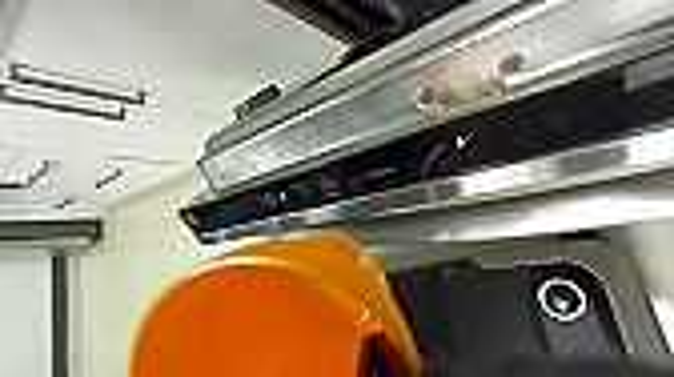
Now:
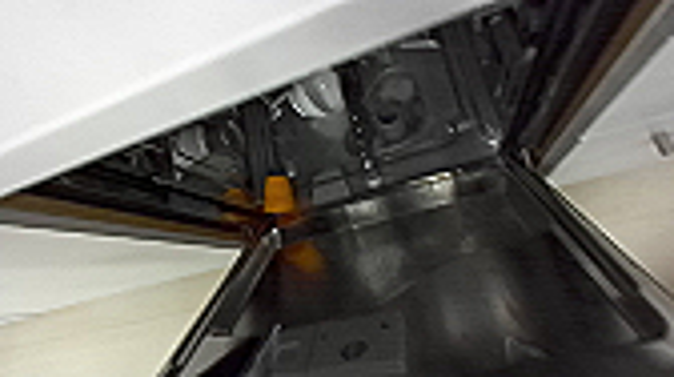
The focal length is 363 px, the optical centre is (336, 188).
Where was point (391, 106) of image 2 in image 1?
out of view
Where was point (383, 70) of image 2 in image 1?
out of view
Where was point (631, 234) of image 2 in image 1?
out of view
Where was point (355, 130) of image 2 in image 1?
out of view
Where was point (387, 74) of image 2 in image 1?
out of view
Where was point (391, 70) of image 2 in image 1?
out of view
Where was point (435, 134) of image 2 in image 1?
out of view
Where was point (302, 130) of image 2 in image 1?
out of view
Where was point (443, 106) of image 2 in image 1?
out of view
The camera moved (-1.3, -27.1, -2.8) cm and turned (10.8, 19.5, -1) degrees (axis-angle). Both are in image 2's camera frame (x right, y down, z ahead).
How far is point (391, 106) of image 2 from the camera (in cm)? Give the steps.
Same point in image 1: out of view, so can't triangulate
Depth by eye ≈ 92.0 cm
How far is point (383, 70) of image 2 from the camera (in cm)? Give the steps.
Same point in image 1: out of view, so can't triangulate
Depth by eye ≈ 94.7 cm
